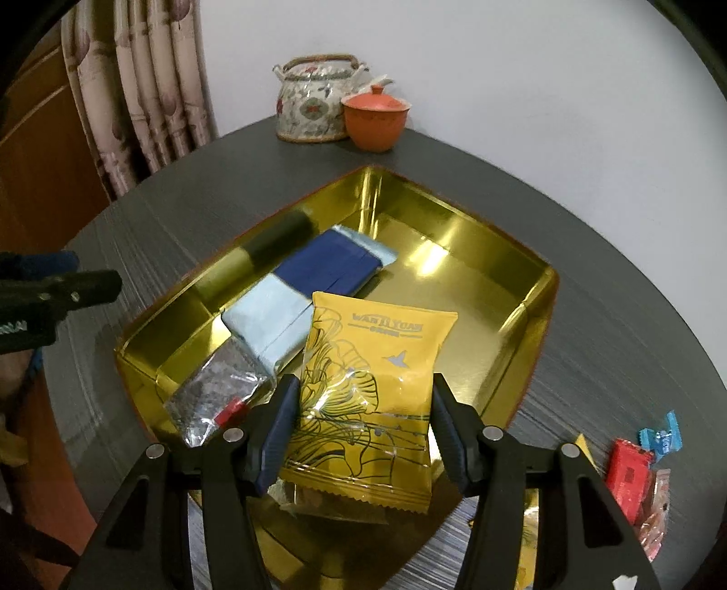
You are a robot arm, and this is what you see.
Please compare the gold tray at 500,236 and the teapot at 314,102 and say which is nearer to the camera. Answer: The gold tray.
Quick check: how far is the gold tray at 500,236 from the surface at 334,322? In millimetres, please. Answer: 141 millimetres.
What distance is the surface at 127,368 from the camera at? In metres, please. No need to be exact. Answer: 0.11 metres.
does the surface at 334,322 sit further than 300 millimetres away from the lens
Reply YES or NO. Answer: NO.
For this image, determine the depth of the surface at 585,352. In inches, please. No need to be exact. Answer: 7 inches.
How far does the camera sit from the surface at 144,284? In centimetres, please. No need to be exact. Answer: 19 centimetres.
